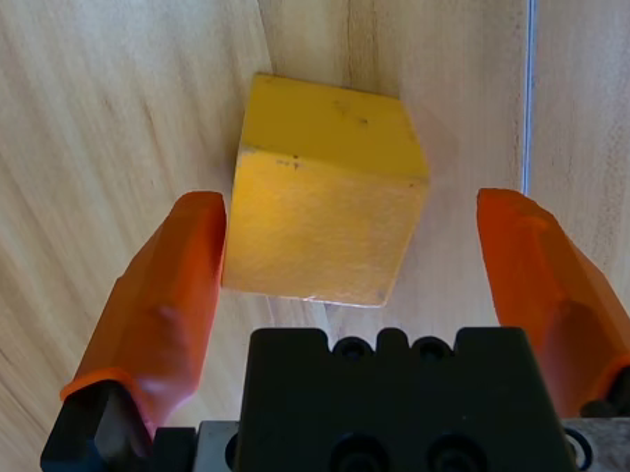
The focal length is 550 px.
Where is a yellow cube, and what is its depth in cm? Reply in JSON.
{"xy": [333, 174], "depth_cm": 11.0}
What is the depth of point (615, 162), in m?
0.160
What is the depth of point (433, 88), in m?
0.144
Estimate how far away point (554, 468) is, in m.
0.063
